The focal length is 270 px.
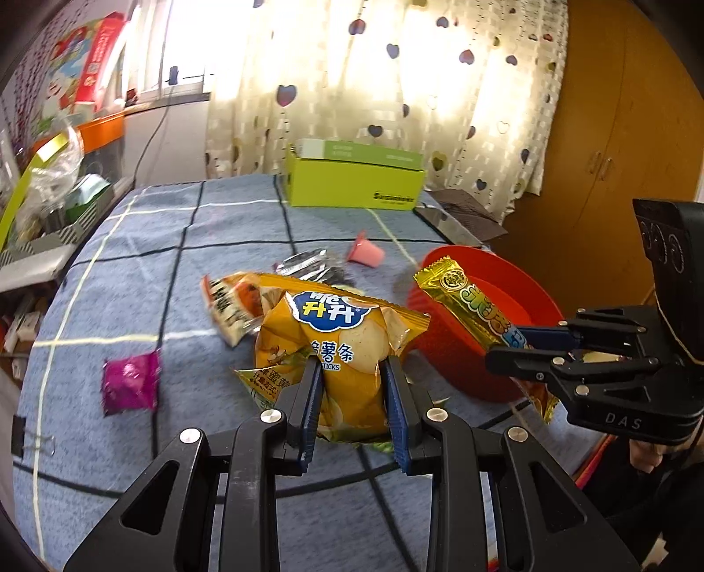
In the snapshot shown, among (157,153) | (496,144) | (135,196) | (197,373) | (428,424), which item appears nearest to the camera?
(428,424)

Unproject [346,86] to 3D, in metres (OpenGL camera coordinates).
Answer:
(-0.009, 0.615, -0.625)

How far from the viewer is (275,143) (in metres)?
0.650

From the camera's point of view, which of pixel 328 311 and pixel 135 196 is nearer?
pixel 328 311

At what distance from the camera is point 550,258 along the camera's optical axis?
0.869 meters

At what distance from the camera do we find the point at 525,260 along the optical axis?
0.988 metres

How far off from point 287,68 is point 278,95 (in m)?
0.083

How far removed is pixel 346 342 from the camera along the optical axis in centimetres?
11.6

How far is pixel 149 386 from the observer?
0.163 meters

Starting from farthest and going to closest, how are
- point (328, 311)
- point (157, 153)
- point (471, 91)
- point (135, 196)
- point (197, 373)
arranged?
1. point (471, 91)
2. point (157, 153)
3. point (135, 196)
4. point (197, 373)
5. point (328, 311)

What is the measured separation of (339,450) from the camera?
0.185 m

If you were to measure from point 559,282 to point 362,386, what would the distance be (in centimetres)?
110.4

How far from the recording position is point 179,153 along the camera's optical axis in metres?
0.606

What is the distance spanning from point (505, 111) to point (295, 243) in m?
0.928

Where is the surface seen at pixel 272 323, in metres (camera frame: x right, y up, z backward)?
(-0.039, -0.014, -0.132)

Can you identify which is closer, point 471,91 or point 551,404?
point 551,404

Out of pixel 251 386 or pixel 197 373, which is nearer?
pixel 251 386

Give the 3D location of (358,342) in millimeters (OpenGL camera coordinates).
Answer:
(4, -20, -115)

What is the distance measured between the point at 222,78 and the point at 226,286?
624mm

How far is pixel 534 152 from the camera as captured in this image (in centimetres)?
78.5

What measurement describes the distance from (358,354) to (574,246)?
1084 mm

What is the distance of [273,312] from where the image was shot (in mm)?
134

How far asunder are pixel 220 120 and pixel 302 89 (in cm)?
23.0
